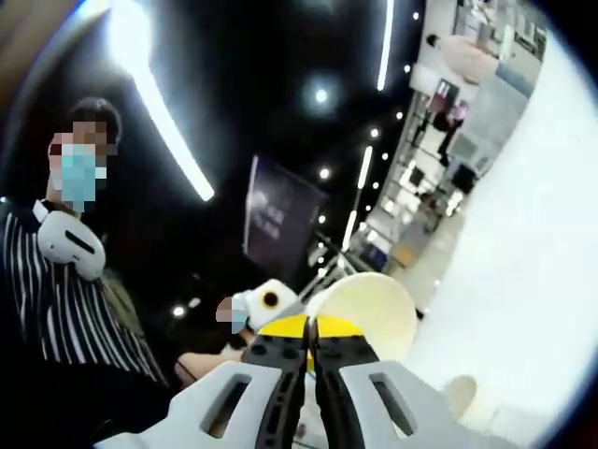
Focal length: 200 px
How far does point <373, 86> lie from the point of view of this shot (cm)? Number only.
306.0
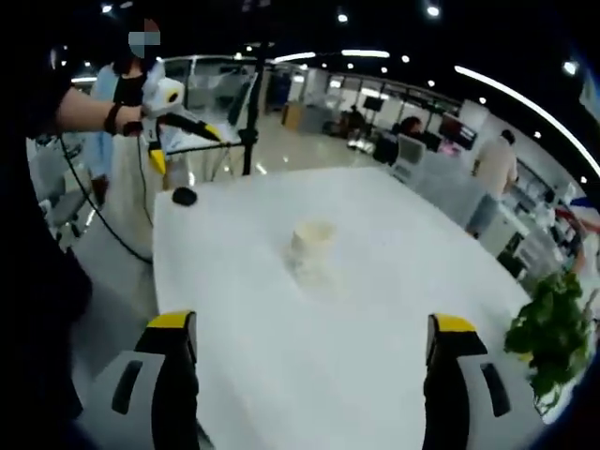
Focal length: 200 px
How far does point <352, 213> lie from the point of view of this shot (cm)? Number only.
67.2
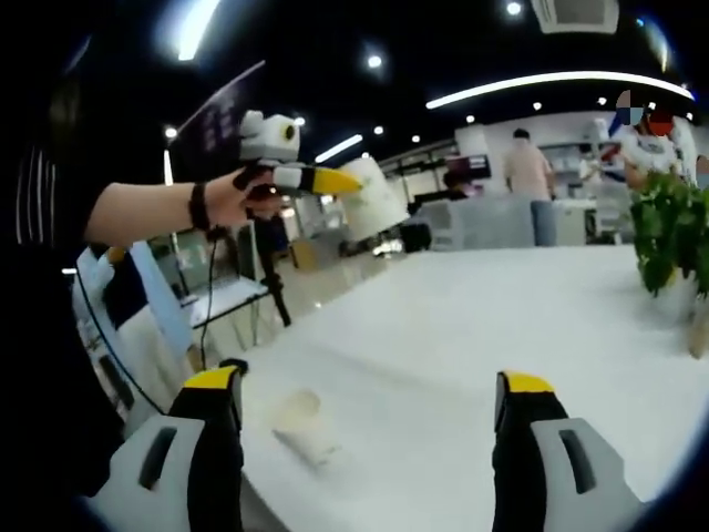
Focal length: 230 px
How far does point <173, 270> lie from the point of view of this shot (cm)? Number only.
425.2
